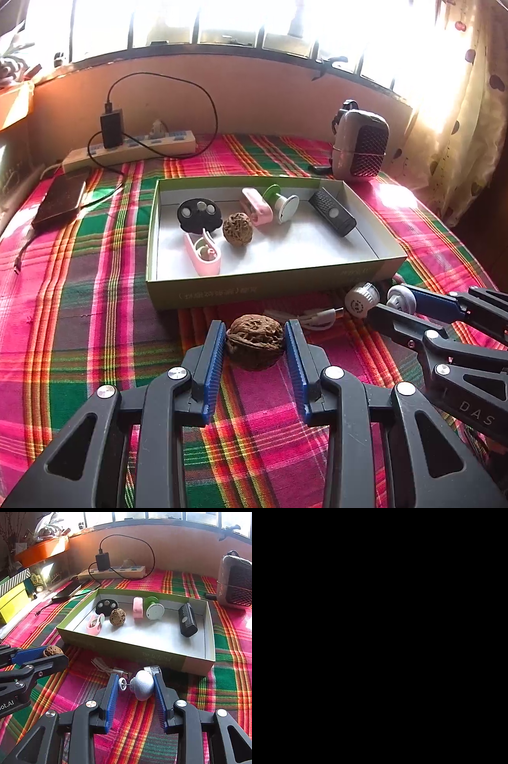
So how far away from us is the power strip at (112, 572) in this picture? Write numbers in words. Forty-four centimetres
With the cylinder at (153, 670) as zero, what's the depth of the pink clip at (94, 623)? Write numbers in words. Nine centimetres
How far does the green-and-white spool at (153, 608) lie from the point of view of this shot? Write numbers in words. Twenty-three centimetres
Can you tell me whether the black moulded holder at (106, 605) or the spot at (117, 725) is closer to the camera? The spot at (117, 725)
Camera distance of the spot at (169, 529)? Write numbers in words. Thirty-seven centimetres
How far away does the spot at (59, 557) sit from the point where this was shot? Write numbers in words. Fifty centimetres
